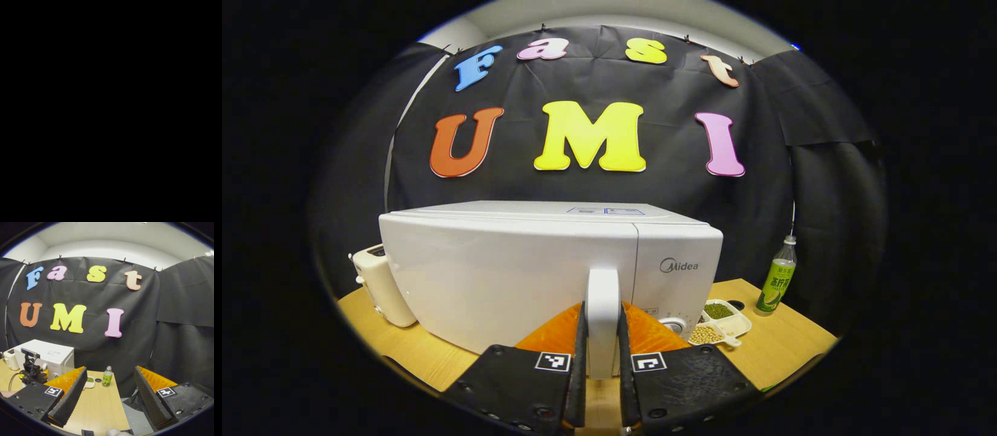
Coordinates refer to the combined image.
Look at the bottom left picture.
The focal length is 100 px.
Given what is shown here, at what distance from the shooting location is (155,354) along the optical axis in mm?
880

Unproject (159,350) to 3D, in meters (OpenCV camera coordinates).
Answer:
(0.532, 0.247, 0.847)

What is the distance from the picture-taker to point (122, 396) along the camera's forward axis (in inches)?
40.36

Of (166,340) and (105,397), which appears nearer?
(105,397)

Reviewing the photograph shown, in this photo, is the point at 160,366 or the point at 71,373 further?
the point at 160,366

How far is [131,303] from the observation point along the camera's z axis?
89.2 cm

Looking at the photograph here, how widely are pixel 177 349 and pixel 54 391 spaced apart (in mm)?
853

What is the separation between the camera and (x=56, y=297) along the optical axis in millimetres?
862

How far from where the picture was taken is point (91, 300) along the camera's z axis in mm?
907

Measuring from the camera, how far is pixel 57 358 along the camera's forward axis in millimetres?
507

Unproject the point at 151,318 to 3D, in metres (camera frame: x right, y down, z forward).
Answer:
(0.463, -0.125, 0.924)

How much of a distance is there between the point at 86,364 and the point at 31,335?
2.486 feet

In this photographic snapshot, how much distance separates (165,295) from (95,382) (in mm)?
1134

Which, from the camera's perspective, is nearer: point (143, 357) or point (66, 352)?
point (66, 352)

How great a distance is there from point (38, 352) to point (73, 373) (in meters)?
0.603

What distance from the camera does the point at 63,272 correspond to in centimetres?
81.6

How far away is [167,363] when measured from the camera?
695 mm

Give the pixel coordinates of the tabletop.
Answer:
(98, 406)
